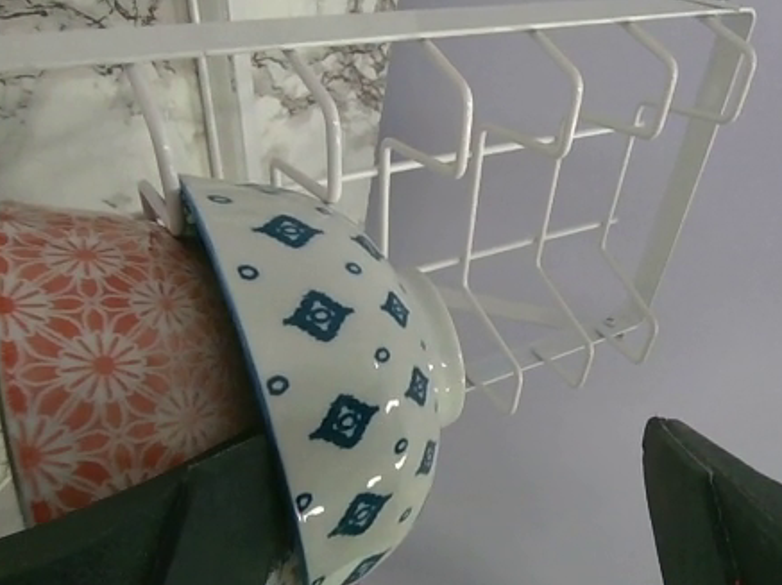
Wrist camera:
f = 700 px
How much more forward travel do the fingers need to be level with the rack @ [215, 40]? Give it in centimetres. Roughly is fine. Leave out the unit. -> 8
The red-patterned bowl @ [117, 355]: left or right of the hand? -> left
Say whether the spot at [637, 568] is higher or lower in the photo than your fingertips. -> lower
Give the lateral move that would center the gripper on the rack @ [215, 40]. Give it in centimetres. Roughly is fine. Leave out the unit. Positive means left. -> +6
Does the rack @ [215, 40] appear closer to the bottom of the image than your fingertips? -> no
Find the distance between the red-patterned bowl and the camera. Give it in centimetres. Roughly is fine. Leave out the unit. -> 13
